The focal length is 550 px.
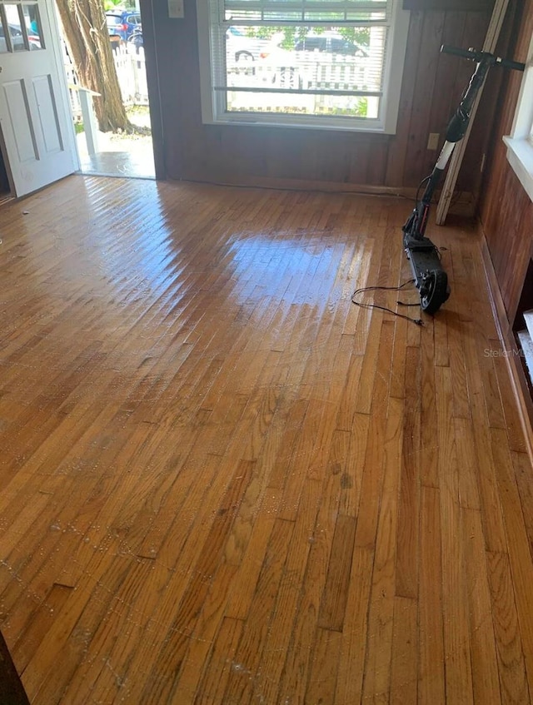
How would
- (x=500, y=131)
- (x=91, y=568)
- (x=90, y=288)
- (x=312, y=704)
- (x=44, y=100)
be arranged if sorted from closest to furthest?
(x=312, y=704) → (x=91, y=568) → (x=90, y=288) → (x=500, y=131) → (x=44, y=100)

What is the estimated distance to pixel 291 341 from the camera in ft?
8.36

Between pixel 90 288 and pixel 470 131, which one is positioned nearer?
pixel 90 288

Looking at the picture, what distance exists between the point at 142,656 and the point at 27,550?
1.58 feet

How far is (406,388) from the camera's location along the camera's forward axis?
2.24 m

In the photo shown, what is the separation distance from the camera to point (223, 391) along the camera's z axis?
2.22 meters

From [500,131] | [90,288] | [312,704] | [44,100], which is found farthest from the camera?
[44,100]

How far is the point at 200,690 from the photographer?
1.24 m

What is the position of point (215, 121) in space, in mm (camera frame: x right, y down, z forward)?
(-432, -1946, 4629)

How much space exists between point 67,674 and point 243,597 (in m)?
0.45

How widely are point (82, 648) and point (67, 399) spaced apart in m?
1.05

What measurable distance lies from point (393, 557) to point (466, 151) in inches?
139

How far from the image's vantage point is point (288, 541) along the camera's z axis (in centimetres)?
160

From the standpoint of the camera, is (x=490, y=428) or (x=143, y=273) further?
(x=143, y=273)

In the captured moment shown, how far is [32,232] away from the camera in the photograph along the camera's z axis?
378 centimetres

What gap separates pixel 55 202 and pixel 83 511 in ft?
11.0

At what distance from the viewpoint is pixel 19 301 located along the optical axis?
2.88 metres

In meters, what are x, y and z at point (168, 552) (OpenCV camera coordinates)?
(-0.28, 0.57, 1.56)

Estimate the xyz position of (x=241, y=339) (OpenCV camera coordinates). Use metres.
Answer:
(-0.12, -0.06, 2.57)

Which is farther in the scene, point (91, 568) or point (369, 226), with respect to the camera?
point (369, 226)

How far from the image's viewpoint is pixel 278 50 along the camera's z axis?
4297mm

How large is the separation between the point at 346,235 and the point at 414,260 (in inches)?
28.6

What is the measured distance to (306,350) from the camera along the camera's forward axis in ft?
8.16
